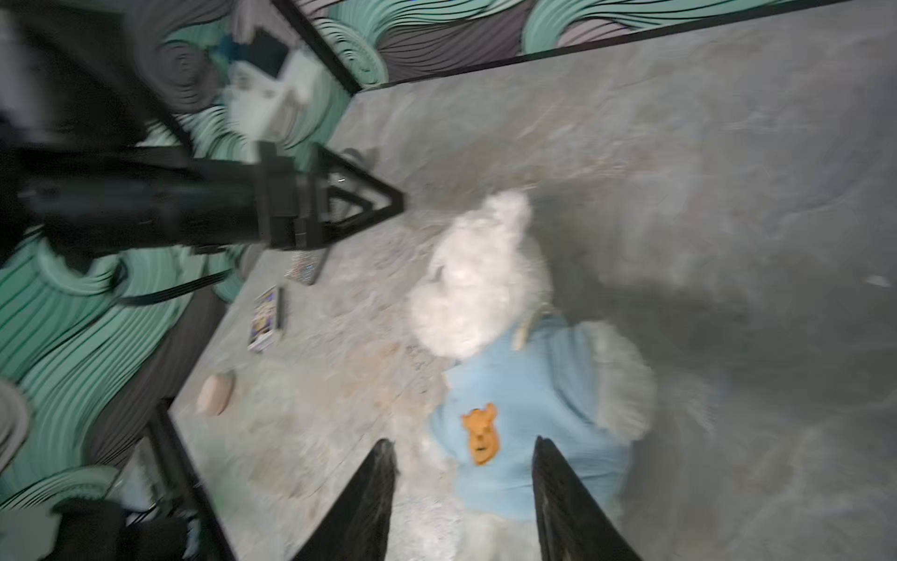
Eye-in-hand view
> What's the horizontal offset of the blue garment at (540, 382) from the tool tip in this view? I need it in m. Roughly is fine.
right by 0.05
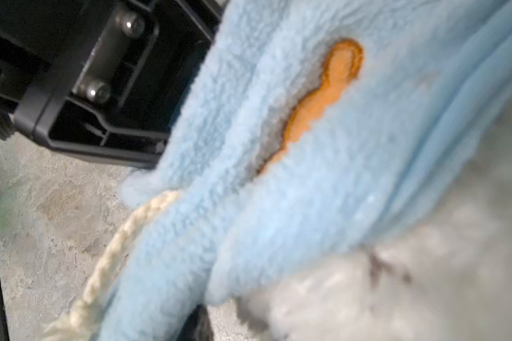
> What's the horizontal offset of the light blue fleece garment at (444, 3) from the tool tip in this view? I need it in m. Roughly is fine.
right by 0.04
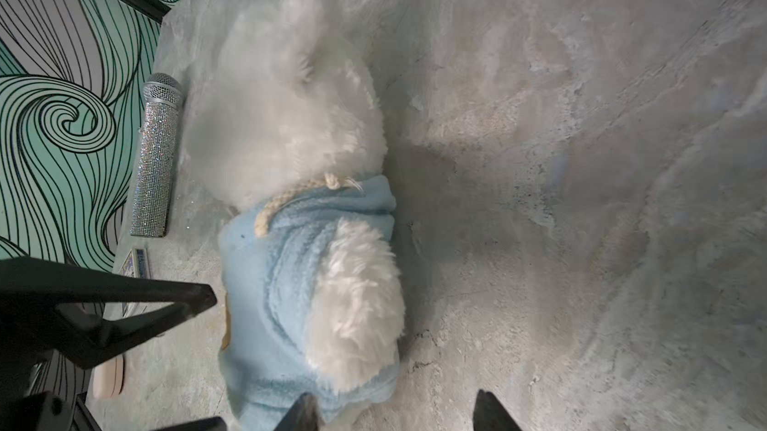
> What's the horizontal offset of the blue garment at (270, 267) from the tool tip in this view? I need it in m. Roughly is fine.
left by 0.05
